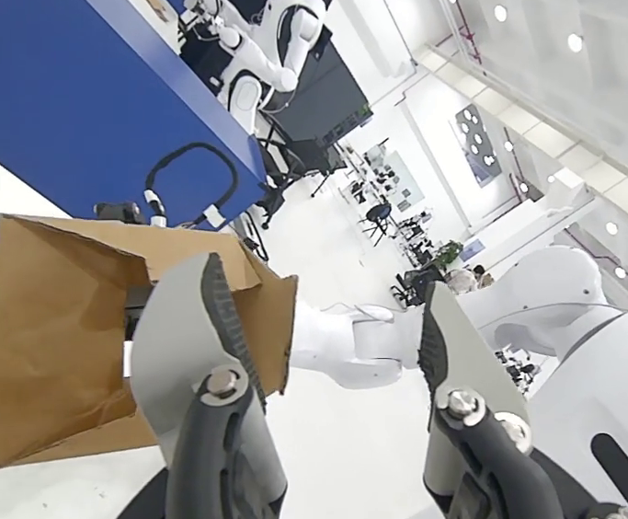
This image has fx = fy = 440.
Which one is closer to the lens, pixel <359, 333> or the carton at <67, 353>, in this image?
the carton at <67, 353>
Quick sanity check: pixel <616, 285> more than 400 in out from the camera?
no
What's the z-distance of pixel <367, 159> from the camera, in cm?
roughly 668.9 cm
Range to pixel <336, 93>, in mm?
roughly 5162 mm
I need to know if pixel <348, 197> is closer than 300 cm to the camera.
no
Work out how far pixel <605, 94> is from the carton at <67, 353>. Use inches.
roughly 240.2 in
